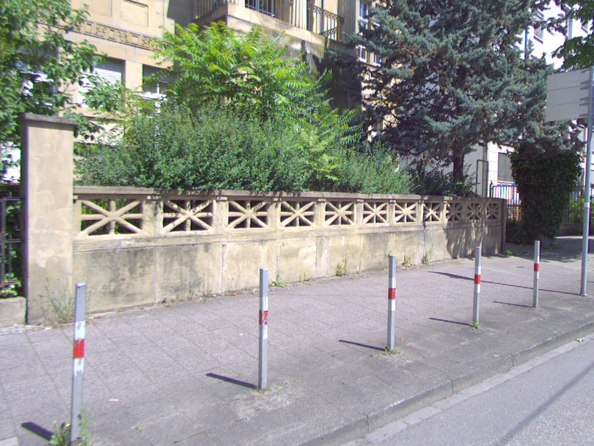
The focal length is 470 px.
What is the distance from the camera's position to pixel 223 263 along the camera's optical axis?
6500 millimetres

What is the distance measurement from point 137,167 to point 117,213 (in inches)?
24.6

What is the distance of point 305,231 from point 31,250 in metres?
3.70

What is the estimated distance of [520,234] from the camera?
1423cm

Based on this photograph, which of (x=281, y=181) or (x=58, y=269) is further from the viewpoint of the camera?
(x=281, y=181)

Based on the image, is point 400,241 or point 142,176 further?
point 400,241

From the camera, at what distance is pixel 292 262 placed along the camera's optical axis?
7.28 metres

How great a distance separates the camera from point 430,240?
9.63 metres

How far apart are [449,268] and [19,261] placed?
6905mm

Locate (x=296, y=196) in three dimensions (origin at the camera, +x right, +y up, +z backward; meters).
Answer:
(0.00, 0.40, -7.25)

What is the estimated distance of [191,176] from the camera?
633 centimetres

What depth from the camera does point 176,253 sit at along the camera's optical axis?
6026mm

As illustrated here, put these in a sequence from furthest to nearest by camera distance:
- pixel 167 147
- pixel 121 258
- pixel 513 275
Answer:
pixel 513 275 > pixel 167 147 > pixel 121 258

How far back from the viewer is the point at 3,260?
5128 millimetres

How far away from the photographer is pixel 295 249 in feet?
23.9

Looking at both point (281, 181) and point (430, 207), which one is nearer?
point (281, 181)

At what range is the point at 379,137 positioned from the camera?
11181 mm

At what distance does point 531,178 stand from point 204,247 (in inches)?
435

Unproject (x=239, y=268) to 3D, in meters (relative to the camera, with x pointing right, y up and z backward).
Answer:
(-0.79, -0.60, -6.63)

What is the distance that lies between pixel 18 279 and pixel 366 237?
5.24m

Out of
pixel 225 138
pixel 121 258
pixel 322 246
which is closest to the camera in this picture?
pixel 121 258

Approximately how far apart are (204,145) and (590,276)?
7270 millimetres

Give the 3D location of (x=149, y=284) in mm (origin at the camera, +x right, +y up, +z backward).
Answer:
(-1760, -705, -5830)
